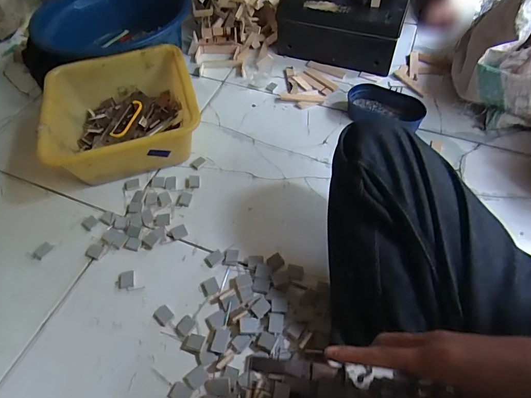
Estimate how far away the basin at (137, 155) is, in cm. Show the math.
Endpoints: (39, 115), (200, 114)
True span ~ 31.7 cm
Span in pixels = sqrt((200 - 39)**2 + (115 - 114)**2) = 161 px
Focal length ~ 370 px
Depth = focal length * true span / span in pixels = 370 * 31.7 / 161 = 72.9 cm
